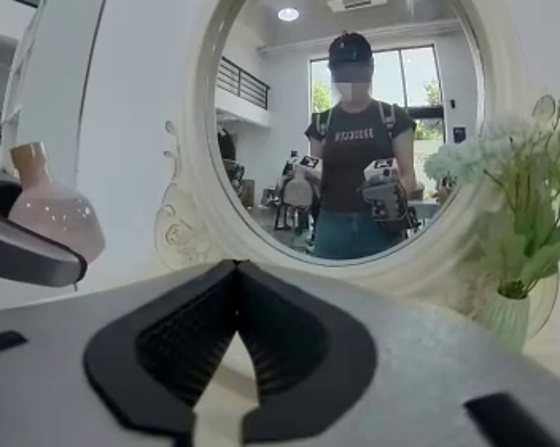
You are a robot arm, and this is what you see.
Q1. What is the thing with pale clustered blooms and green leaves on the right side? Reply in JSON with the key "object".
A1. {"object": "flowers"}

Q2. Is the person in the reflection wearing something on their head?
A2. Yes, a cap

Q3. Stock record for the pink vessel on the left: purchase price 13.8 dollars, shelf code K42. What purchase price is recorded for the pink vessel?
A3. 13.8 dollars

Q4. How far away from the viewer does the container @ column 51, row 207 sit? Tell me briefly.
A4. 12.5 cm, roughly.

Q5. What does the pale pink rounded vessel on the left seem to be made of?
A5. Glass or ceramic

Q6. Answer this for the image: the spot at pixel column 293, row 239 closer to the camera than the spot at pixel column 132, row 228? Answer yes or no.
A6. yes

